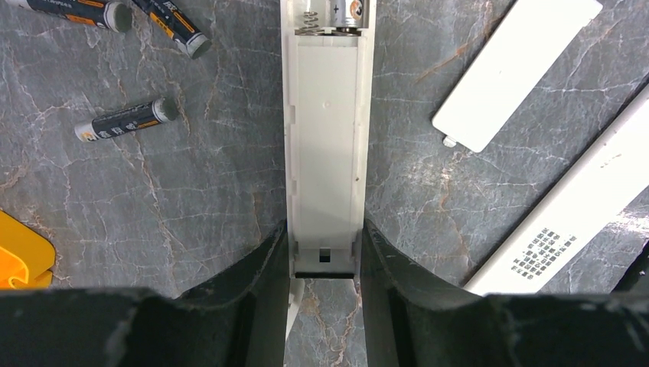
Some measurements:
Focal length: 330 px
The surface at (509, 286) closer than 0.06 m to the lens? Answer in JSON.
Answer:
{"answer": false}
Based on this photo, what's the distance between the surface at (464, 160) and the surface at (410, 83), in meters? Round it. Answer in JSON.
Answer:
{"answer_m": 0.04}
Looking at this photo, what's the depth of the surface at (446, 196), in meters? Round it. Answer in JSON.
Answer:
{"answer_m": 0.14}
